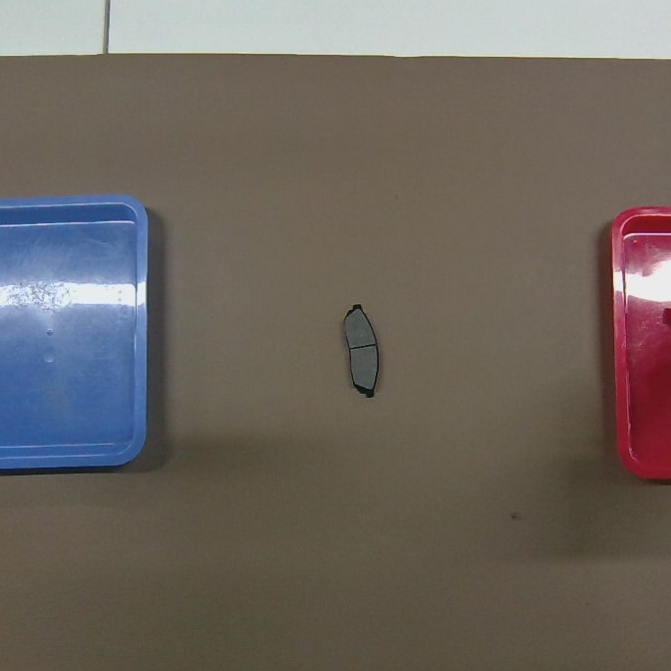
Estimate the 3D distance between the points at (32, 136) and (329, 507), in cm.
61.5
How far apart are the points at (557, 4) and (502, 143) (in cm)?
21.1
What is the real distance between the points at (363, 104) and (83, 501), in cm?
61.3
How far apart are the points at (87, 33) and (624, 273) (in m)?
0.771
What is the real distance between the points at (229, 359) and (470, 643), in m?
0.452
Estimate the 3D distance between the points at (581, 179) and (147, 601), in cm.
75.3
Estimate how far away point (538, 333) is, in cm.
86.0
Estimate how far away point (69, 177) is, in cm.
88.2
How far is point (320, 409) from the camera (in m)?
0.850
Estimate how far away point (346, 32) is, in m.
0.910
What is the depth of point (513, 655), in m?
0.815
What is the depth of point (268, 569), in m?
0.828
